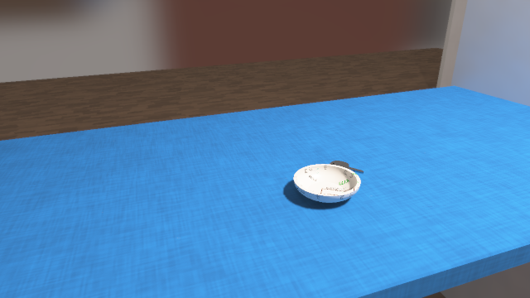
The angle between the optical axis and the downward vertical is 66 deg.
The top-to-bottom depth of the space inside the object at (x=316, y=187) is 18 mm.
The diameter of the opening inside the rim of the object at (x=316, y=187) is 74 mm.
